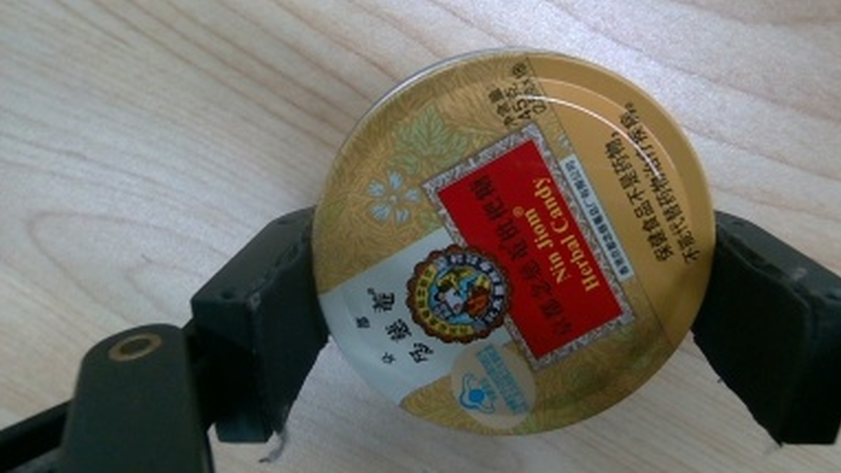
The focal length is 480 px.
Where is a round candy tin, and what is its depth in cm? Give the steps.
Location: (514, 238)
Edges: (329, 181), (698, 304)
Apparent size = √((698 − 329)² + (304 − 181)²) = 389 px
True size ≈ 6.4 cm
Depth = focal length × true size / apparent size = 480 × 6.4 / 389 = 7.9 cm
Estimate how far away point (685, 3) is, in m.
0.10
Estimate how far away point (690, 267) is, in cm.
7.8
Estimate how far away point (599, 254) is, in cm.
7.6
